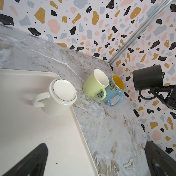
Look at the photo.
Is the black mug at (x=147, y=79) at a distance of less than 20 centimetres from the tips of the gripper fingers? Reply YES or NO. NO.
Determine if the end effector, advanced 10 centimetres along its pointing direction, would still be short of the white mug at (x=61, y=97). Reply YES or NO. YES.
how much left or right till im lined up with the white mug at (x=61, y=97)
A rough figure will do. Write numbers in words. Nine centimetres to the left.
